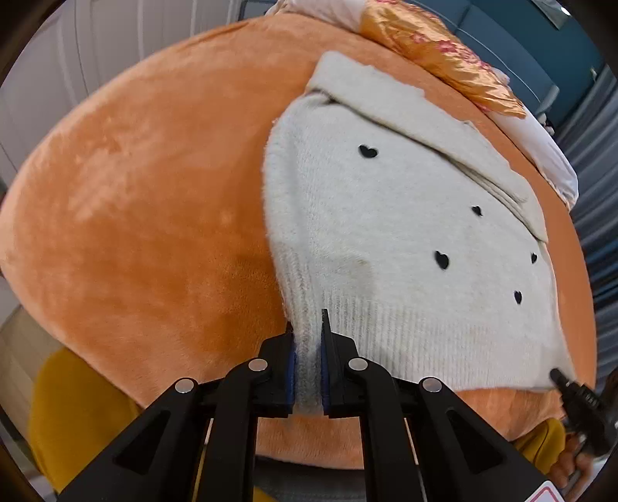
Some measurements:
Operator: How far away does the spot at x=426, y=233 sit from the point where this was shot?
Robot: About 21.1 centimeters.
Operator: How far away does the spot at x=381, y=256 sit from the point where this was shot?
Robot: About 18.4 centimeters.
Operator: How far away does the spot at x=207, y=213 sit from the point where this was shot?
Robot: About 17.0 centimeters.
Operator: How far away does the spot at x=423, y=312 sit from the point where this was shot?
Robot: About 17.6 centimeters.
Operator: How far away does the spot at x=120, y=322 sit from the point where this was shot?
Robot: About 12.3 centimeters.
Operator: How far away does the spot at x=155, y=122 sit from the point where this was shot?
Robot: About 19.0 centimeters.
Operator: how far is the spot at x=155, y=122 from the spot at x=120, y=322 in real life
Robot: About 20.8 centimeters, straight-line.
